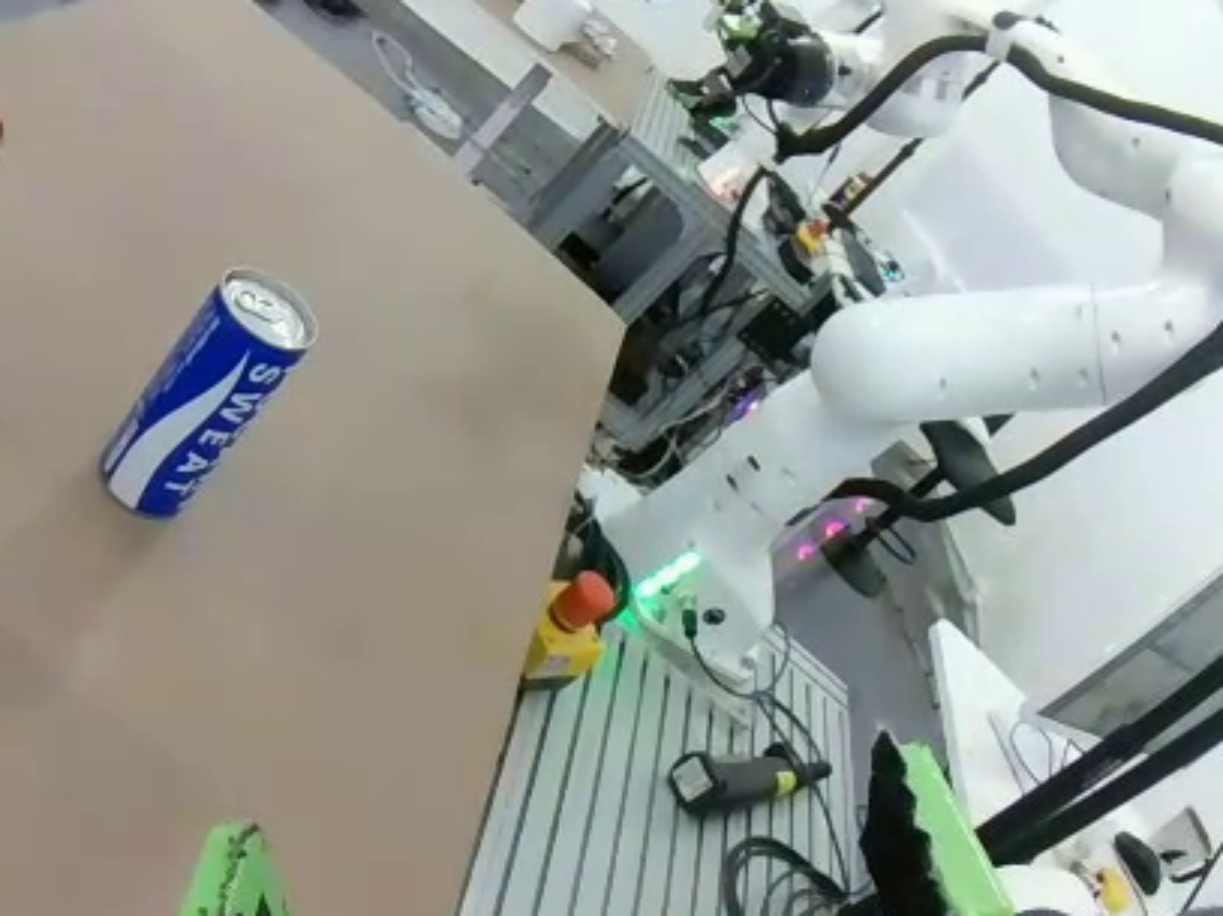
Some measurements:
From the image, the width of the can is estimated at 5 centimeters.
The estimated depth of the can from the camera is 49 centimeters.
